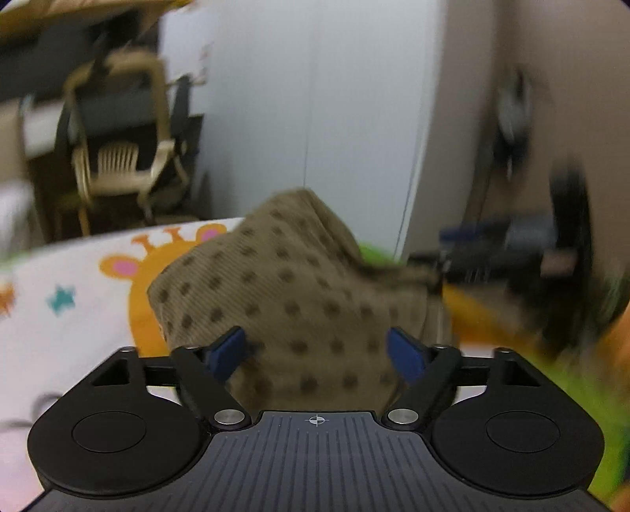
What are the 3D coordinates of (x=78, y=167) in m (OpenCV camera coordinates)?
(-0.956, -0.381, 0.859)

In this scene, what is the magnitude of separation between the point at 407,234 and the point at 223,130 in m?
0.965

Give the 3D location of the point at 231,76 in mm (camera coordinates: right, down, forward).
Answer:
(-364, -797, 1053)

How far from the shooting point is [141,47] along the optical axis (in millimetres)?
1184

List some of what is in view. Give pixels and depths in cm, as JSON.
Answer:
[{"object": "cartoon-print sheet", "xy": [70, 299], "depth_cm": 24.7}, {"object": "white wardrobe", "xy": [315, 98], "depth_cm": 80.2}]

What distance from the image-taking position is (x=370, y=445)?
0.171 ft

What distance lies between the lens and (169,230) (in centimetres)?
38.0

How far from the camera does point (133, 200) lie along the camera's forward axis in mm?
961

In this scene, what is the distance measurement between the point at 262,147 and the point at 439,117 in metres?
0.666

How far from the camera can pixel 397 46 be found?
56.5 cm

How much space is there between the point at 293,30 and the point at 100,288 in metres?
0.931

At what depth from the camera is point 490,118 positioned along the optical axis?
91.1cm

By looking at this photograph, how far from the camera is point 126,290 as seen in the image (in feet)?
0.905

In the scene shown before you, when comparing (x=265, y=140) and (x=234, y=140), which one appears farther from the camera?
(x=234, y=140)

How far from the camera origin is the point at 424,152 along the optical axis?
66.6 centimetres

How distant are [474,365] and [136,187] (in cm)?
112.9

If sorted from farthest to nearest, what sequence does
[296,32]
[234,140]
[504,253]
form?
[234,140] > [296,32] > [504,253]

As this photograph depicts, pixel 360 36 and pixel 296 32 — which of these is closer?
pixel 360 36
